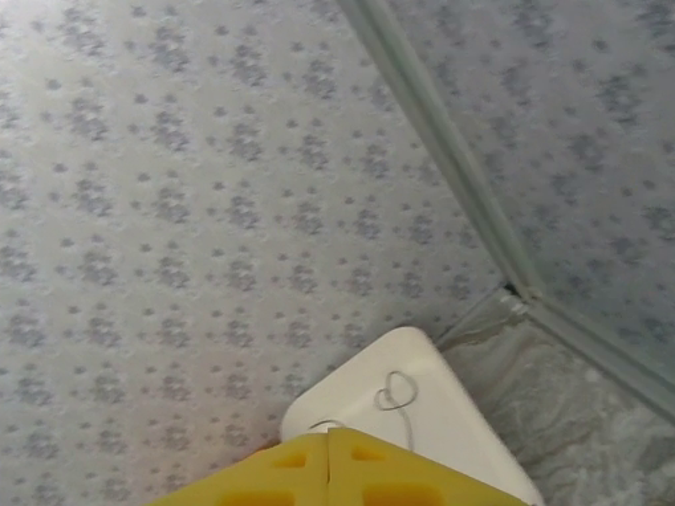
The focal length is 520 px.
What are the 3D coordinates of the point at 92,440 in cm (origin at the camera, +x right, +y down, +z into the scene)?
(-33.4, 25.5, 68.7)

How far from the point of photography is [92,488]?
0.714 meters

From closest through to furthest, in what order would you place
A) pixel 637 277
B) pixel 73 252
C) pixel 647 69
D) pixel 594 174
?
pixel 647 69 → pixel 594 174 → pixel 637 277 → pixel 73 252

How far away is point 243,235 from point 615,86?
436 mm

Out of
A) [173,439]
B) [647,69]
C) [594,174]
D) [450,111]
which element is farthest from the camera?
[173,439]

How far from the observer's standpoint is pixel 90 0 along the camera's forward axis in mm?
509

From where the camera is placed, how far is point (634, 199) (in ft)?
1.479

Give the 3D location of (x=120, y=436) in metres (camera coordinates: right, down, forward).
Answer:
(-0.301, 0.254, 0.700)

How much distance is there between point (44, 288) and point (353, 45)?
463 millimetres

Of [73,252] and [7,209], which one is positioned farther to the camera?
[73,252]

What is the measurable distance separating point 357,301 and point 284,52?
1.158 ft

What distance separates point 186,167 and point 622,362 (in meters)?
0.578

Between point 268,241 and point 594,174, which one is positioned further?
point 268,241

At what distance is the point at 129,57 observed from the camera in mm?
539

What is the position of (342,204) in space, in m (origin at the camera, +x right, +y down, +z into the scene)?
(0.007, -0.064, 0.689)

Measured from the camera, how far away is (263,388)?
75.4cm

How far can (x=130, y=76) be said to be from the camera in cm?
54.6

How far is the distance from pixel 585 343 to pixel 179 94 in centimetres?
59.1

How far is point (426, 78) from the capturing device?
0.619 metres

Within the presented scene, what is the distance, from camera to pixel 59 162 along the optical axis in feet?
1.807

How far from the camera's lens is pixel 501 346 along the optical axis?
734 mm

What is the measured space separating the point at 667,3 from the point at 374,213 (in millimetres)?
448

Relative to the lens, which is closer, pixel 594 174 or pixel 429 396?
pixel 594 174
